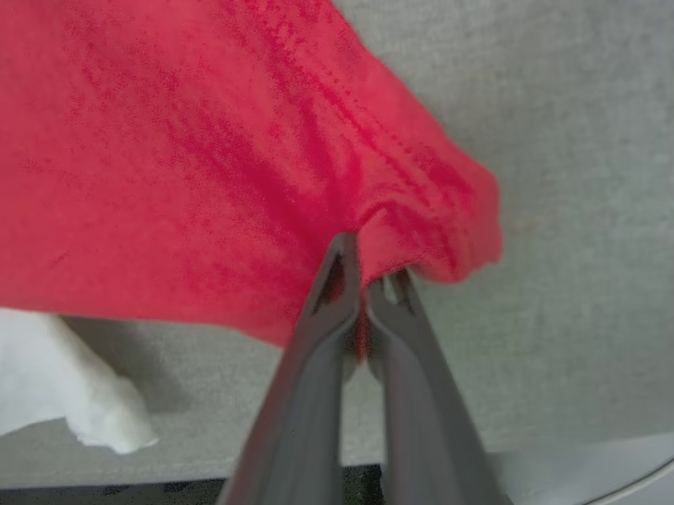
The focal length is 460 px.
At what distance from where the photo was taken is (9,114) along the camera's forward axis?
12.5 cm

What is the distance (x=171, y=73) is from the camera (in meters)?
0.120

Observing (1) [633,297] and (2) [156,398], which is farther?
(2) [156,398]

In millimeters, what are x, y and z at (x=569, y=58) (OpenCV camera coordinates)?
(61, -51, 113)

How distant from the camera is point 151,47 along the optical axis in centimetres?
11.8

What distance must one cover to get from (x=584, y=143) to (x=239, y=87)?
3.72 inches

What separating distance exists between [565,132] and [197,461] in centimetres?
16.6

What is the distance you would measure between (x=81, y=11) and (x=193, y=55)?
0.032 meters

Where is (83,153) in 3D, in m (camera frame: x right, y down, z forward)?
(-0.069, -0.027, 0.124)

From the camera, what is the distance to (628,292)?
0.419 feet

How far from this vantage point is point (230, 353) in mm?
158

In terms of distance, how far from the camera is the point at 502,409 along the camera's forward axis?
0.144 meters

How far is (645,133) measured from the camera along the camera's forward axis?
115mm

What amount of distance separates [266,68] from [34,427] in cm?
16.9

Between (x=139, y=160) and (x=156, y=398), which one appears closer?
(x=139, y=160)

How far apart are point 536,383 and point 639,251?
0.050 meters

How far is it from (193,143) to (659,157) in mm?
127

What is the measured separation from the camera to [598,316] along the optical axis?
5.16 inches

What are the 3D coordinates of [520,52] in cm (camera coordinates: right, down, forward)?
(4.9, -5.3, 11.4)

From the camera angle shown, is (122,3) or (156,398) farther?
(156,398)

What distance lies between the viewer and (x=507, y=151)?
0.121 meters
